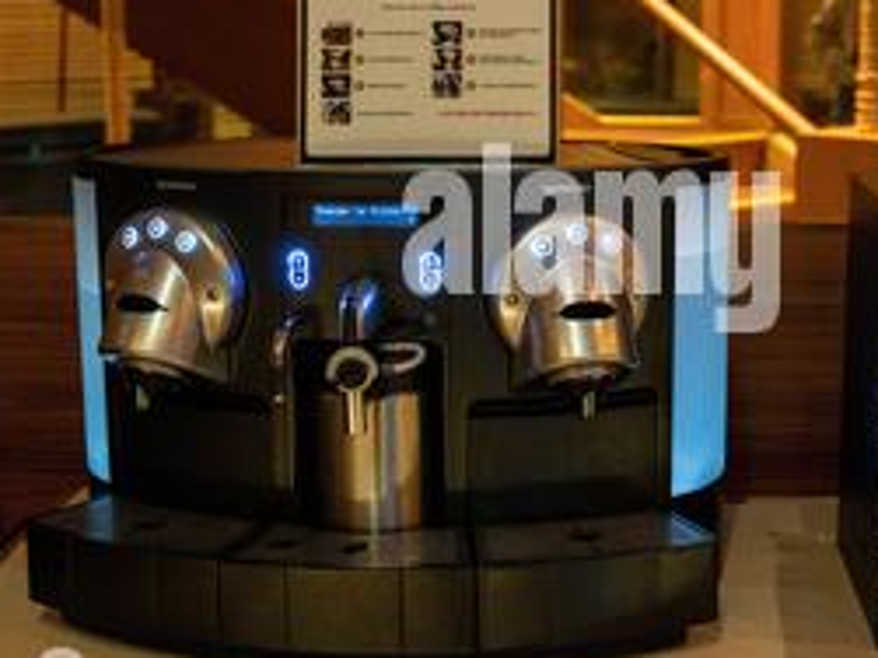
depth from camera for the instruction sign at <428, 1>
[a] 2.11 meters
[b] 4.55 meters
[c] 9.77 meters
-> [a]
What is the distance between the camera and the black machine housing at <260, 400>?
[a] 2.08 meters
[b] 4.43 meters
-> [a]
